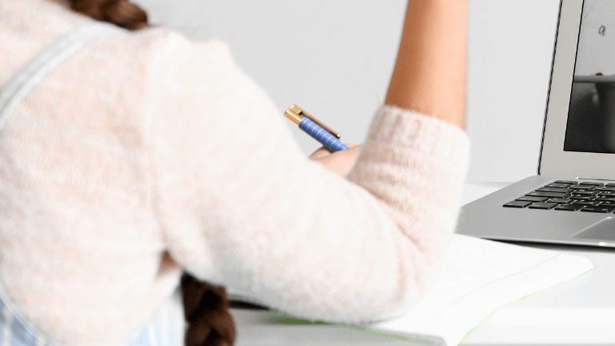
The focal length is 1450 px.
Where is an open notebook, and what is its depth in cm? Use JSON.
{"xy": [473, 290], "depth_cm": 80.4}
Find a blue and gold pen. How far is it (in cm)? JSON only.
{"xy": [315, 128], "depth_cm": 105.9}
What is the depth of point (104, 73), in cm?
68.5
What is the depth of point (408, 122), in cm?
78.2
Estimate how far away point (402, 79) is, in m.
0.797
